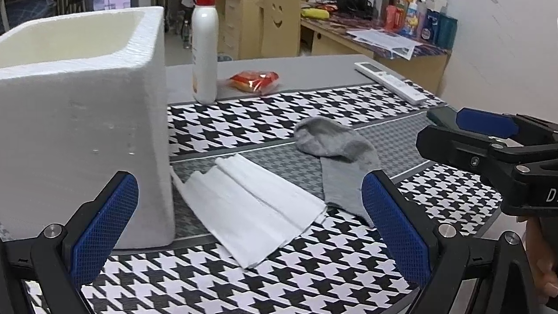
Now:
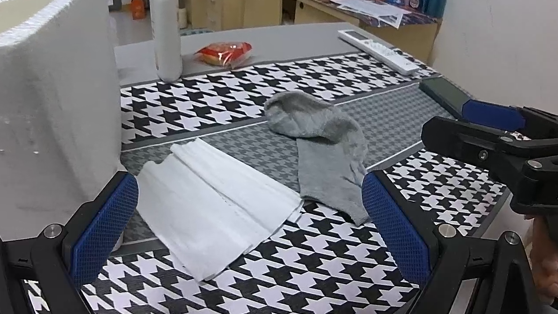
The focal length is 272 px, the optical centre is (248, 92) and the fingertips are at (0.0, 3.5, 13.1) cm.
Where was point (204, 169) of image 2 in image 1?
[244, 179]
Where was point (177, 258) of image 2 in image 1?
[227, 250]
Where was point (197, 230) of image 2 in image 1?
[241, 229]
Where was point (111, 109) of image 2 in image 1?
[166, 124]
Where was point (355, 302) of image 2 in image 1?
[370, 288]
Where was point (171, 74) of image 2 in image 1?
[208, 98]
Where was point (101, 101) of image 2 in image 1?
[160, 118]
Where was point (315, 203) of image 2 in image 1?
[337, 209]
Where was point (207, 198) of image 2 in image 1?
[248, 203]
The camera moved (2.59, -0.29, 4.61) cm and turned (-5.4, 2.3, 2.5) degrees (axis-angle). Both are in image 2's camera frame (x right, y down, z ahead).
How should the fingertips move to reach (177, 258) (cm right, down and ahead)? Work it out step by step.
Same point in image 1: (227, 250)
Lens distortion: too large to triangulate
Estimated depth ≈ 15.2 cm
Right of the camera ≈ -4.7 cm
Down from the camera ≈ 11.0 cm
From the fingertips = (right, down, depth) - fingertips = (-4.7, 11.0, 15.2) - (0.0, 3.5, 13.1) = (-4.7, 7.5, 2.1) cm
Between the fingers? no
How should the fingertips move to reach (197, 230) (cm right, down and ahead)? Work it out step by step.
Same point in image 1: (241, 229)
Lens distortion: too large to triangulate
Estimated depth ≈ 17.1 cm
Right of the camera ≈ -3.5 cm
Down from the camera ≈ 9.7 cm
From the fingertips = (right, down, depth) - fingertips = (-3.5, 9.7, 17.1) - (0.0, 3.5, 13.1) = (-3.5, 6.2, 4.0) cm
Between the fingers? no
